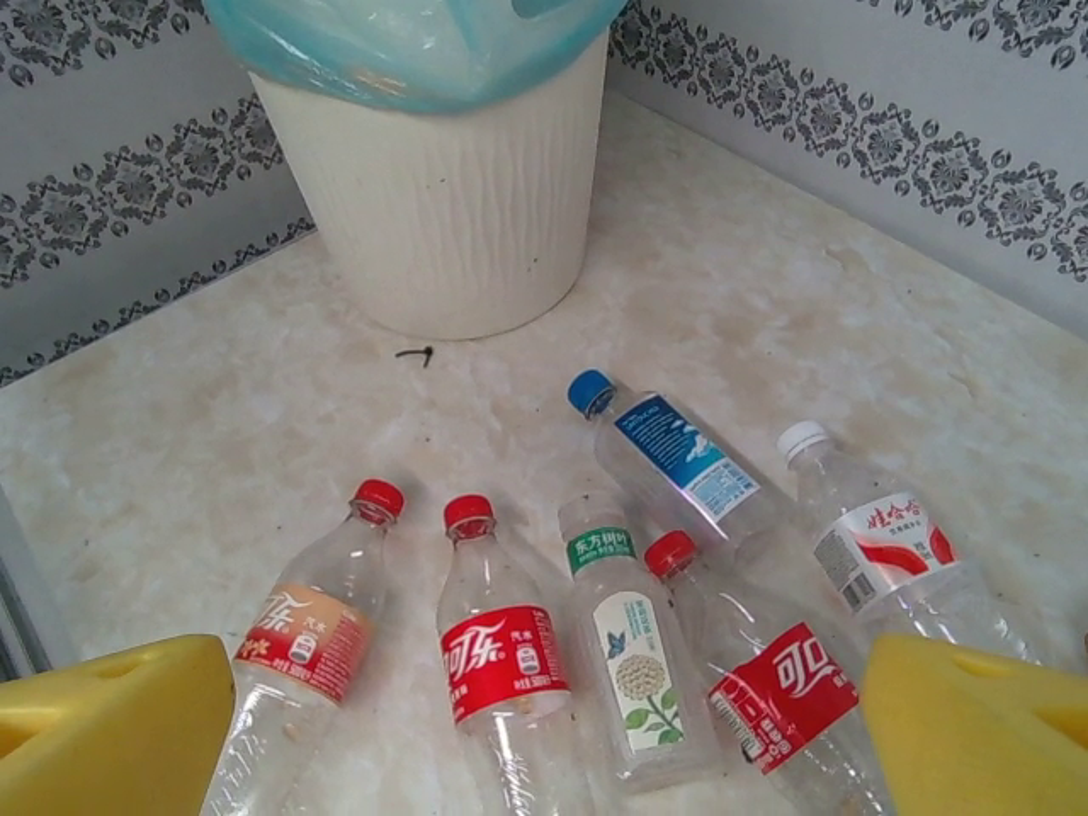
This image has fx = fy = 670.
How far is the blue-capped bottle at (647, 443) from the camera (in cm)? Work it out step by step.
Real size ~ 15.6 cm
Edges: (575, 378), (749, 535)
Size in pixels = sqrt((749 - 575)**2 + (535 - 378)**2) = 234 px
Distance = focal length * real size / size in pixels = 670 * 15.6 / 234 = 44.7 cm
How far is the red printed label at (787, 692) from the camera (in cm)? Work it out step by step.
Real size ~ 6.0 cm
Edges: (736, 732), (830, 659)
Size in pixels = sqrt((830 - 736)**2 + (732 - 659)**2) = 119 px
Distance = focal length * real size / size in pixels = 670 * 6.0 / 119 = 33.8 cm
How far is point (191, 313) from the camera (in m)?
0.574
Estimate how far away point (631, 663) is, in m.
0.334
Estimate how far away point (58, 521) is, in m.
0.455
